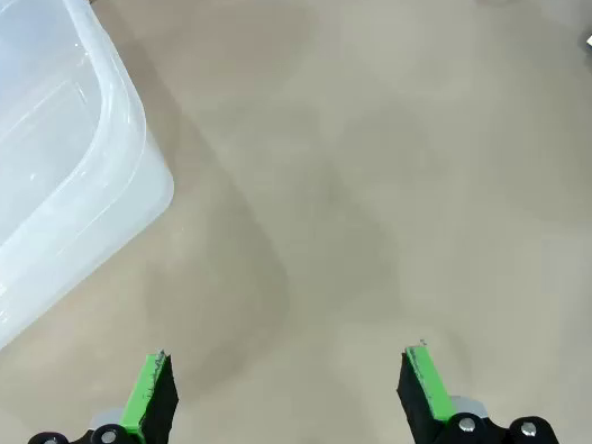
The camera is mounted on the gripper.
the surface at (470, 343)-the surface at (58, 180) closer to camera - the surface at (470, 343)
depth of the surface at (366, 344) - 23 cm
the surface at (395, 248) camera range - 24 cm
